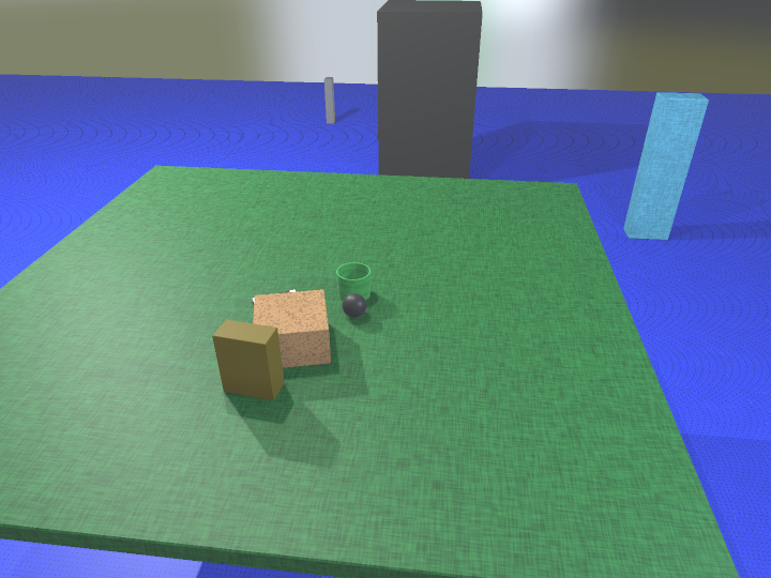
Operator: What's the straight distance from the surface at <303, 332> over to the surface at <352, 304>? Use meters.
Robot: 0.14
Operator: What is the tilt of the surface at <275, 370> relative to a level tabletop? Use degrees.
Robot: 90
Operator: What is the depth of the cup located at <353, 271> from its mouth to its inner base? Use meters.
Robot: 0.05
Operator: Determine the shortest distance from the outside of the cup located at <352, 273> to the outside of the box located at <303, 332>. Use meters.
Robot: 0.07
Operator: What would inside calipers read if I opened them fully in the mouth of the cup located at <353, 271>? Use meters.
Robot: 0.06
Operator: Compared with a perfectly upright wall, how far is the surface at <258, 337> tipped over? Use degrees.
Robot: 88
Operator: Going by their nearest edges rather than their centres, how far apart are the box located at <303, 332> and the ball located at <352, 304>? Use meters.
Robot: 0.03
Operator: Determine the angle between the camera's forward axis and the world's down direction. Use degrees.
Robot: 57
